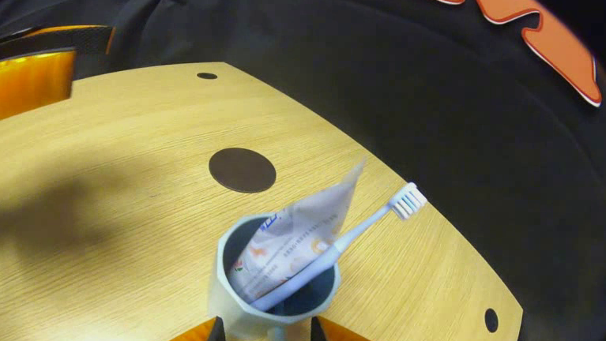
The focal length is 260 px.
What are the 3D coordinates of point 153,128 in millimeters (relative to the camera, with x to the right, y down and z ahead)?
(-214, -80, 324)

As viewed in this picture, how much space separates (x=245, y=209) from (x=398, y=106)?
0.316m

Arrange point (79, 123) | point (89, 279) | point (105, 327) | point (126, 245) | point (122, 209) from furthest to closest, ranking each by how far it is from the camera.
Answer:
1. point (79, 123)
2. point (122, 209)
3. point (126, 245)
4. point (89, 279)
5. point (105, 327)

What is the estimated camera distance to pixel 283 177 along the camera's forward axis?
31.6 cm

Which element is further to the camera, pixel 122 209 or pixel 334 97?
pixel 334 97

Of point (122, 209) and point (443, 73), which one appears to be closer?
point (122, 209)

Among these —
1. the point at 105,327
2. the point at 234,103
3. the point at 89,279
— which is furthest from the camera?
the point at 234,103

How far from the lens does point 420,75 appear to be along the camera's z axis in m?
0.345

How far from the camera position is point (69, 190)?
188 millimetres

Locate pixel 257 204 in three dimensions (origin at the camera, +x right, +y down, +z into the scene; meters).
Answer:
(-0.048, 0.040, 0.265)

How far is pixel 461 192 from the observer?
0.368 meters

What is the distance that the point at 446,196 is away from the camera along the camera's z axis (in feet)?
1.281

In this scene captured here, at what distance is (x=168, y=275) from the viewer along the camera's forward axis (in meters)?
0.165

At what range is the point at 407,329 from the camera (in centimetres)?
18.8

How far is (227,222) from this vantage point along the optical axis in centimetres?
23.1

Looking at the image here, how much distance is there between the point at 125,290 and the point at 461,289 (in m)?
0.381

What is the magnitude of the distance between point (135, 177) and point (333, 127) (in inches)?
14.85

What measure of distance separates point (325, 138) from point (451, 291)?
33.8 centimetres

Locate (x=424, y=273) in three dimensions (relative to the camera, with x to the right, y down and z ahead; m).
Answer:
(0.152, 0.130, 0.258)

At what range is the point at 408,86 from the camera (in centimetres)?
37.0

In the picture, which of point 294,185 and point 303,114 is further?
point 303,114

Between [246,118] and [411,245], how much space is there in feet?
1.113

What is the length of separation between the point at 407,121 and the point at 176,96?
16.41 inches
